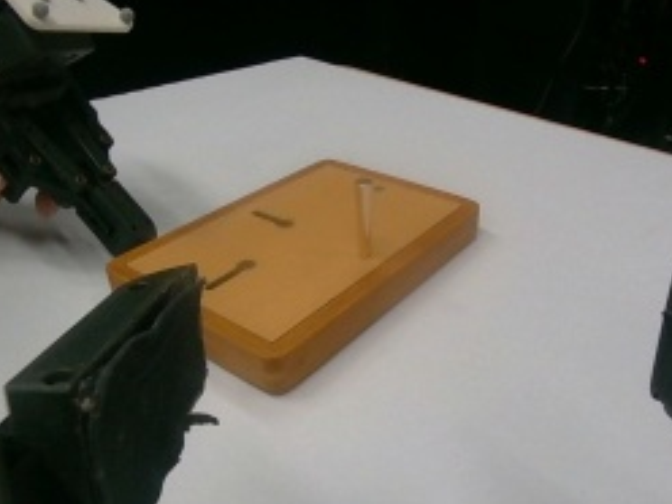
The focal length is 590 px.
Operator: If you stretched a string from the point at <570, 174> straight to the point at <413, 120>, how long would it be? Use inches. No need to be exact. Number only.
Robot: 6
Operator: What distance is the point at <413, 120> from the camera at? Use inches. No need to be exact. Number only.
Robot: 21
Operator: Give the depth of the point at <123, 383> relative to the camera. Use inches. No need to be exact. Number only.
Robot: 3
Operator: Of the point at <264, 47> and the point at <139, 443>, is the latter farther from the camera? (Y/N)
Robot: N
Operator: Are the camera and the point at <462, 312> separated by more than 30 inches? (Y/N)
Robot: N
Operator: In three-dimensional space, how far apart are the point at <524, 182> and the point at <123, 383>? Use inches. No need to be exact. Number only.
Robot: 15
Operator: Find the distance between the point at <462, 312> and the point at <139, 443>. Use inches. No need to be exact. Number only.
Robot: 9
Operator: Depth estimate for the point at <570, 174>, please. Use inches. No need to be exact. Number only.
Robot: 17
